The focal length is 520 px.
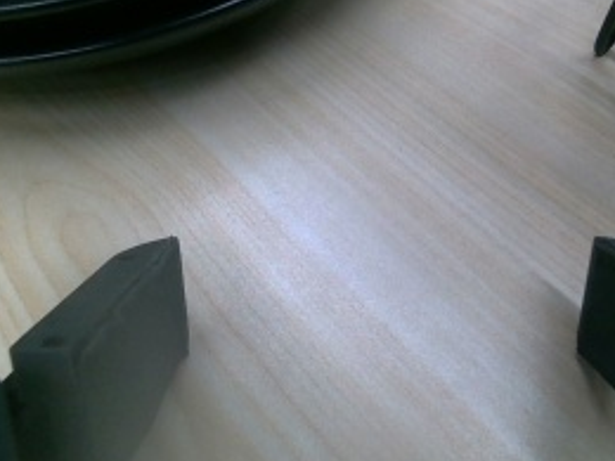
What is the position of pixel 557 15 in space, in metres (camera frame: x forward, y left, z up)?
(0.146, -0.073, 0.063)

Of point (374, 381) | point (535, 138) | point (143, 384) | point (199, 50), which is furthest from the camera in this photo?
point (199, 50)

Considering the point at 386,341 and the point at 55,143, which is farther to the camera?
the point at 55,143

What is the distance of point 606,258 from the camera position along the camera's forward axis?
0.079m

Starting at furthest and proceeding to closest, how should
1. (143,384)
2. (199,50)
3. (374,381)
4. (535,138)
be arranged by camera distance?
(199,50) → (535,138) → (374,381) → (143,384)

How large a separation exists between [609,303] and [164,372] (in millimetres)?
73

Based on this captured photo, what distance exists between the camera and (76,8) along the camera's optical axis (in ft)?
0.332

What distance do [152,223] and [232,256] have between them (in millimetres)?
21

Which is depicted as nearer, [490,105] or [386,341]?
[386,341]

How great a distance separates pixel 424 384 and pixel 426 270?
0.024 metres

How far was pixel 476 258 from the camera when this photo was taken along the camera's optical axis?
0.110 m

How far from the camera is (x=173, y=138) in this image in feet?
0.430

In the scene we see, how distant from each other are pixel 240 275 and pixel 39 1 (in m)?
0.066

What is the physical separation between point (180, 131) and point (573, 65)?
0.106 m

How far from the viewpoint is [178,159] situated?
5.03 inches

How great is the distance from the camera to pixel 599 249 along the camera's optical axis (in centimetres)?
8.0

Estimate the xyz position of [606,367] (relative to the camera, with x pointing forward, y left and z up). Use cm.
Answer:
(8.5, -5.2, -2.4)

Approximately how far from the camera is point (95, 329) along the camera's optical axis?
64mm

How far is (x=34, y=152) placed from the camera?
0.132 m

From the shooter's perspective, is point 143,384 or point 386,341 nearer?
point 143,384

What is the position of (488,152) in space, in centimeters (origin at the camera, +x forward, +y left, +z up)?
(12.3, -4.4, 1.9)

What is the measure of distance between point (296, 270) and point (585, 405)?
63 mm

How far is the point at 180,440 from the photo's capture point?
9.6 centimetres
